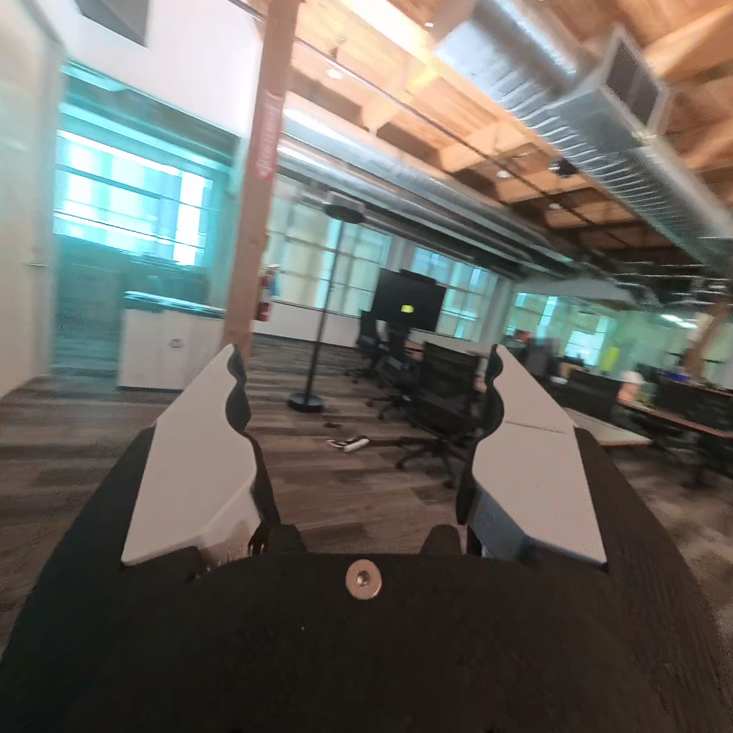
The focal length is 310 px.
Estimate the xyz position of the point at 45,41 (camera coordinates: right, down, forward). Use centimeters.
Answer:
(-213.2, -215.5, 204.1)

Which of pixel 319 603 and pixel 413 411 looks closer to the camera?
pixel 319 603

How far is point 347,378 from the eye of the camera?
4.705 m

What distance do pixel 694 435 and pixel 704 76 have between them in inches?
163.53

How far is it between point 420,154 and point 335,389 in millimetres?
3717

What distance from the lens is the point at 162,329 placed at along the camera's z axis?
262.1 cm

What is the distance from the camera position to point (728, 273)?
13.307 feet

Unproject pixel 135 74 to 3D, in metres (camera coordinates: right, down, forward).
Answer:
(-1.842, -2.330, 2.455)

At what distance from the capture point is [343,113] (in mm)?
3941

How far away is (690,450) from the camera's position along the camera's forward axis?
15.793ft

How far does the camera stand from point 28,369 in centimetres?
239.0

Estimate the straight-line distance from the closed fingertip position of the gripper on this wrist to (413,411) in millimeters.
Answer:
2351

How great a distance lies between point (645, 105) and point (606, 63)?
0.508 m

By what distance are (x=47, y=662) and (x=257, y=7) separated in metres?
4.188

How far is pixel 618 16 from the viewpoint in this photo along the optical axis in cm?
215.1

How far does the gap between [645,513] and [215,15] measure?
407.0cm

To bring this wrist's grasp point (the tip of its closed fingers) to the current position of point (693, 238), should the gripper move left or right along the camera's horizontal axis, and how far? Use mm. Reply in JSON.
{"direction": "right", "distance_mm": 3530}

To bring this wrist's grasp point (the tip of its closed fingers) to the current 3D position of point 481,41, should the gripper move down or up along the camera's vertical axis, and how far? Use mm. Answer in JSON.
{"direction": "up", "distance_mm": 1693}

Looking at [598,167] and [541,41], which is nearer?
[541,41]

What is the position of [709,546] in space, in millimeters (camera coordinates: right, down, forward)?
(2561, 1344, 2296)

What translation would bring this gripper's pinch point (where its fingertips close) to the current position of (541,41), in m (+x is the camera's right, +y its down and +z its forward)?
(0.935, -1.728, 1.492)

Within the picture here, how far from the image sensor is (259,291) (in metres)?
2.020

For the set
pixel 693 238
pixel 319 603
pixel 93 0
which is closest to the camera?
pixel 319 603

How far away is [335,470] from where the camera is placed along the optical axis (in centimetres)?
214.7

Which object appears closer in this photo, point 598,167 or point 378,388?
point 598,167

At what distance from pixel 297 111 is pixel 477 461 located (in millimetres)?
4244

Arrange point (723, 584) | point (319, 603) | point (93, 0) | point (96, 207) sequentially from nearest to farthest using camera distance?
1. point (319, 603)
2. point (723, 584)
3. point (93, 0)
4. point (96, 207)
